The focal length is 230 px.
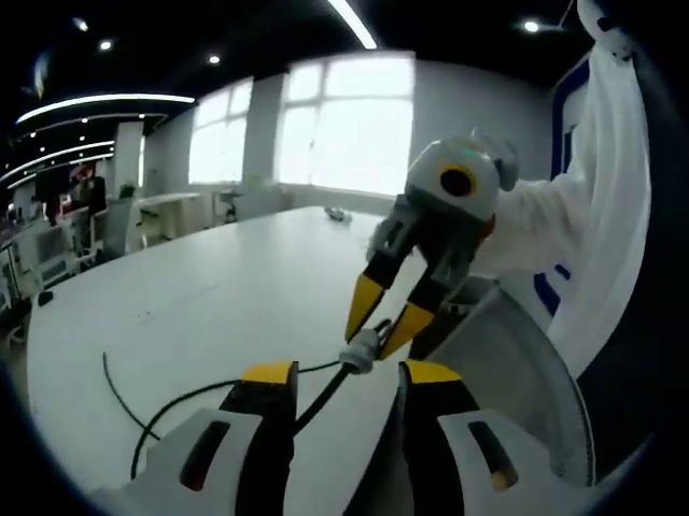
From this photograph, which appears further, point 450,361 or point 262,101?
point 262,101

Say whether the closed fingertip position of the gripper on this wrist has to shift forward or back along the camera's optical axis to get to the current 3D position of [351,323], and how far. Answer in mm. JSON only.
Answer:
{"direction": "forward", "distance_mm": 38}

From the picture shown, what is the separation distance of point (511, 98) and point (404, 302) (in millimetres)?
2503

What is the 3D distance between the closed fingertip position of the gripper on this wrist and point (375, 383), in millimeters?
302

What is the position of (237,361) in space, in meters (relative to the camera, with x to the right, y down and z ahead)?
(-0.208, 0.192, 0.362)

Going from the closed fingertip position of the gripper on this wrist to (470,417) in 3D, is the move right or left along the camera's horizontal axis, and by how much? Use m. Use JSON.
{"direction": "right", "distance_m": 0.037}

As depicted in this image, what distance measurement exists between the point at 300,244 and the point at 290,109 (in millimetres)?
2297

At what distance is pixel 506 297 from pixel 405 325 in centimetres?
19.3

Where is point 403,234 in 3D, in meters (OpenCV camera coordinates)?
(0.044, -0.020, 0.176)

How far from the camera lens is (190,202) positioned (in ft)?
8.439

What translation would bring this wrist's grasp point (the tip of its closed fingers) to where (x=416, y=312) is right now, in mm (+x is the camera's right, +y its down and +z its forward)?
(44, -22, 36)

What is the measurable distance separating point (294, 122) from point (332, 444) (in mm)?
2974

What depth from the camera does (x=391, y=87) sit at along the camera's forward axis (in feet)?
6.227

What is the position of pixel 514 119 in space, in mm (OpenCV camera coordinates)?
(1700, -1439, 1527)

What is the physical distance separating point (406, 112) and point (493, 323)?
7.855ft

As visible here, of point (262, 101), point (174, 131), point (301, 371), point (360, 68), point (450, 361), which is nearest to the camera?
point (450, 361)

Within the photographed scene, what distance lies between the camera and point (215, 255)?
81.0 cm

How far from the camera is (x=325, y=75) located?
2.051m

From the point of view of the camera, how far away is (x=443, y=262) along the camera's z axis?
16.5 cm

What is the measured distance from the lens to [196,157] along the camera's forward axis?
303.1 cm

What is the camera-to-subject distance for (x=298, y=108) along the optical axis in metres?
2.299

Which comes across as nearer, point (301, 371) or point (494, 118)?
point (301, 371)

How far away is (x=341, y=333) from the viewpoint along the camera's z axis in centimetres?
49.3

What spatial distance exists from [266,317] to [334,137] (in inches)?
92.84

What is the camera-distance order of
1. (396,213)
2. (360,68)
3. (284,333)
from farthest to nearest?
(360,68)
(284,333)
(396,213)

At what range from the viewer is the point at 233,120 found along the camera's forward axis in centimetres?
259.5

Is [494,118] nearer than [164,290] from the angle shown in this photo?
No
